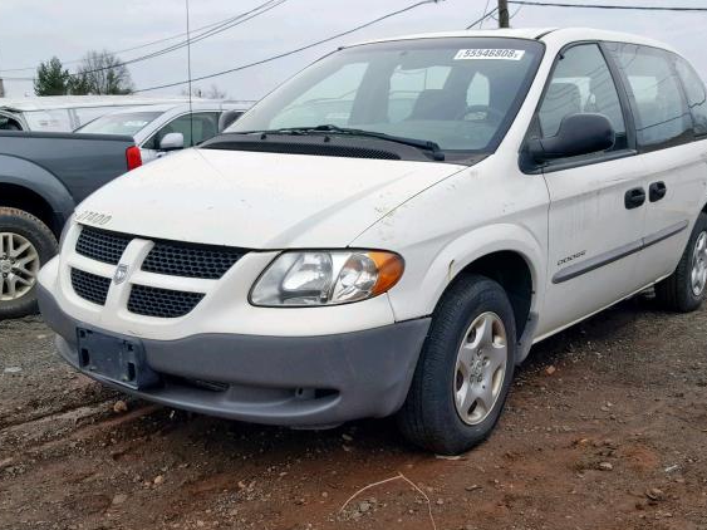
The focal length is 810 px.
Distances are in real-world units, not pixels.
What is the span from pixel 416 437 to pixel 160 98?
31.0 ft

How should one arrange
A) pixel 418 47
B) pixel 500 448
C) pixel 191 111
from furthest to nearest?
pixel 191 111, pixel 418 47, pixel 500 448

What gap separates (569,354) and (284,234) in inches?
98.4

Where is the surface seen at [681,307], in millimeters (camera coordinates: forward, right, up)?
(5562, 2257, -290)

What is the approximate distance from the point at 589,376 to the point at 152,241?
2.50m

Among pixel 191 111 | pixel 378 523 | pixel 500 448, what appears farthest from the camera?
pixel 191 111

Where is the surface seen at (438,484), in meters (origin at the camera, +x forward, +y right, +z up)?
(3.02, 0.32, -0.82)

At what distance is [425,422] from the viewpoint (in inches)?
121

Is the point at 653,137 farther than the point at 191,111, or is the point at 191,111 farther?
the point at 191,111

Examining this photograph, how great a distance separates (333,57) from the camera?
465 cm

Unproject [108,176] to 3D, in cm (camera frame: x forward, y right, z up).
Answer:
(584, -176, 64)

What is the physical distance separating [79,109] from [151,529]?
868 cm

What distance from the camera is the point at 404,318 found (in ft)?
9.26

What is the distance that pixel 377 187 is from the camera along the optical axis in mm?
3019

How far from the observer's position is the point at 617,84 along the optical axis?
4456 millimetres

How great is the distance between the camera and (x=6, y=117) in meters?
10.2

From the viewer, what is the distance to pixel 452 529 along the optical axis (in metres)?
2.72

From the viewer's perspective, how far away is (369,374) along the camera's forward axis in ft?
9.12

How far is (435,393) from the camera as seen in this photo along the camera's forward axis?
301 centimetres

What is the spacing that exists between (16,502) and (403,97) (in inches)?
95.8

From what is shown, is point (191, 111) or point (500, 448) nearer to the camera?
point (500, 448)

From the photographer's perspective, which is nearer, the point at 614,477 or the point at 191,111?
the point at 614,477

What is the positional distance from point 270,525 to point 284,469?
0.43 meters
